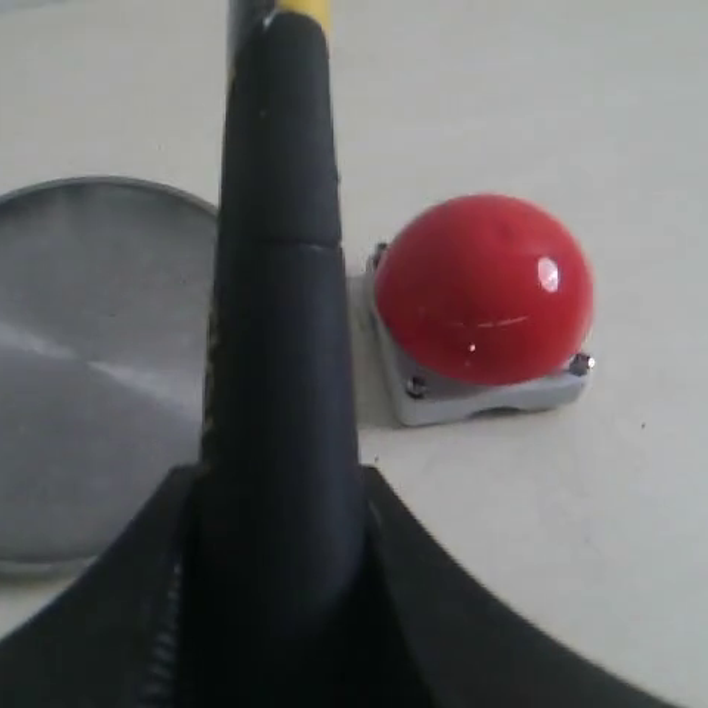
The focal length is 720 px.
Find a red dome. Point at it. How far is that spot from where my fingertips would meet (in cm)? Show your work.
Where the fingertips would meet: pixel (282, 514), depth ≈ 12.0 cm
Red dome: pixel (486, 280), depth ≈ 28.8 cm
Ahead = object depth - fingertip depth = 28.8 - 12.0 = 16.8 cm
Right of the fingertips ≈ 8.3 cm
Down from the fingertips ≈ -4.8 cm
Distance = √(ahead² + right² + down²) = √(16.8² + 8.3² + (-4.8)²) = 19.3 cm
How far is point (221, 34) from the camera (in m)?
0.481
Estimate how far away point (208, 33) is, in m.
0.483
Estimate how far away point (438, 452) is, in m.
0.325
